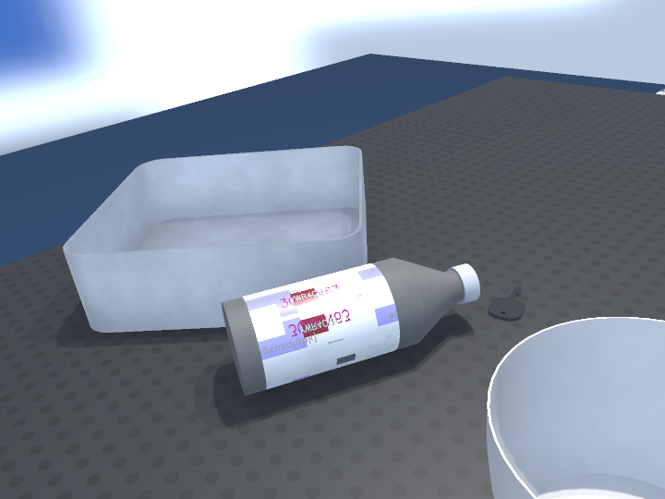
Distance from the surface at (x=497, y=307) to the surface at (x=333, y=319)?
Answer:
6.3in
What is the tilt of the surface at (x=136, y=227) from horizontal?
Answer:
90°
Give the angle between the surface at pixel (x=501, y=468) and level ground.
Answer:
89°
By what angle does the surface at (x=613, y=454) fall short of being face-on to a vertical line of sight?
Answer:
66°
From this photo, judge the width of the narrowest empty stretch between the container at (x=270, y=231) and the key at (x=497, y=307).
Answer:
4.0in
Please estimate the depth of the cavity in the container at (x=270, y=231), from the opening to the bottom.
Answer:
2.9in
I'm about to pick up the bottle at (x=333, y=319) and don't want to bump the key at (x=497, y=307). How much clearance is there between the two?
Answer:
0.9in
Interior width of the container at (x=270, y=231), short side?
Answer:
8.6in
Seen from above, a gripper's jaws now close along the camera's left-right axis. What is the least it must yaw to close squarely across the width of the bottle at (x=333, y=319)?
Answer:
74°
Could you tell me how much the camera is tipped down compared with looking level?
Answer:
29°
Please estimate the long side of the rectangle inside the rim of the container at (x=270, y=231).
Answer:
9.7in
